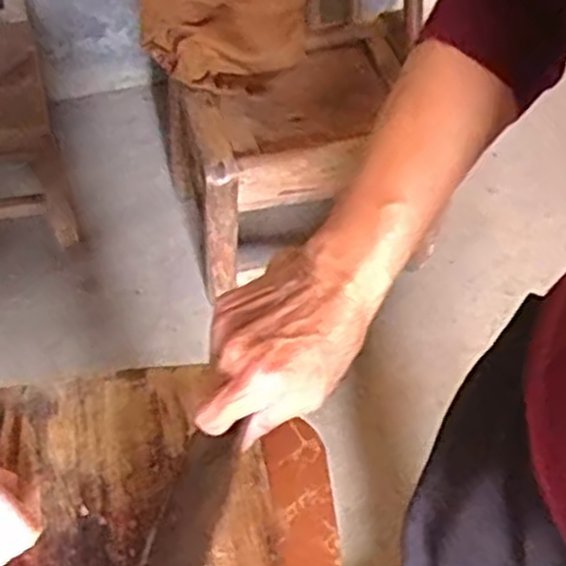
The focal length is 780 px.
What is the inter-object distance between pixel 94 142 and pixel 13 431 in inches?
40.30

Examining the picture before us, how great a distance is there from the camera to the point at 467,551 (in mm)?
579

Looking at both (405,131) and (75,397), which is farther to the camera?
(75,397)

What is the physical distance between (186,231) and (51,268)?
26.4cm

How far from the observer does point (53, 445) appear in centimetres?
49.3

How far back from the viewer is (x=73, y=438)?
0.497m

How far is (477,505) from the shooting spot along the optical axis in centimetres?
50.7

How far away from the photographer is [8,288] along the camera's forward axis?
126.4 cm

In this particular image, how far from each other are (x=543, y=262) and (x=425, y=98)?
1.065m

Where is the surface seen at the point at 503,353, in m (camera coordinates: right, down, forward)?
(0.137, 0.045, 0.502)

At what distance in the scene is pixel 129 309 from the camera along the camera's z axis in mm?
1333

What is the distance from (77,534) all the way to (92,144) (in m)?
1.074

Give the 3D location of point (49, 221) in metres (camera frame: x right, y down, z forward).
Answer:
(-0.399, -0.104, 1.290)

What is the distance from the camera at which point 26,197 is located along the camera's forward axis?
117.9 centimetres

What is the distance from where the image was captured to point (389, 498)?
1.194 meters

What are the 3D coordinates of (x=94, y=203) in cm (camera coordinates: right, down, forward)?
(-34.0, -14.1, 136.9)

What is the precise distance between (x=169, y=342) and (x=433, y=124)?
2.948 ft

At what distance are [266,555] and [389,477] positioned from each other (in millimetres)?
773

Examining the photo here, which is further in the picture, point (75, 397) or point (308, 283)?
point (75, 397)

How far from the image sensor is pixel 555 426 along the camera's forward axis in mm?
365
